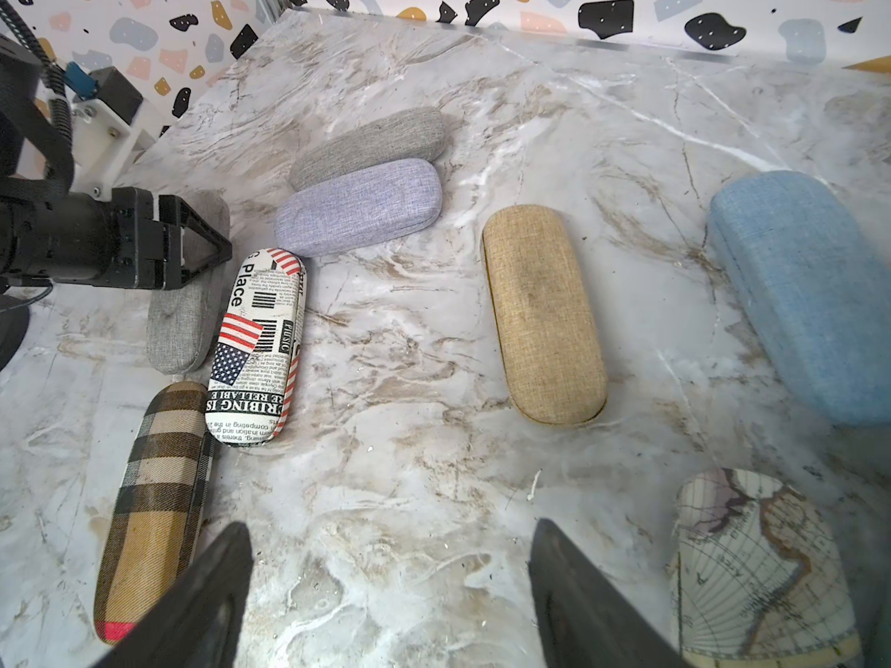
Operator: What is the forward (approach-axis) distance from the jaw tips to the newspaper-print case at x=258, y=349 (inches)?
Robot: ~8in.
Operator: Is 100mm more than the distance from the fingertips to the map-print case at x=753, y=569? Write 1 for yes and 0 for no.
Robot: 0
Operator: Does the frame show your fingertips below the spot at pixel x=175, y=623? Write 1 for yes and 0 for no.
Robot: 0.
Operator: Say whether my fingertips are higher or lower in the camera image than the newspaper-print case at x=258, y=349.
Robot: Lower.
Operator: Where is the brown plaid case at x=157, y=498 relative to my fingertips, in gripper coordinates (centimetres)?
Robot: 16cm left, then 13cm down, then 12cm forward.
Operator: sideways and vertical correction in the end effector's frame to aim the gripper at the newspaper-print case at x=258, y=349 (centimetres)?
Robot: 11cm left, then 7cm down.
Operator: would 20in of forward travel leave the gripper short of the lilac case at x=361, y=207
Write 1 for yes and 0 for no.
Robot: 0
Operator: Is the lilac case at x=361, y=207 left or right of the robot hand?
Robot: Left.
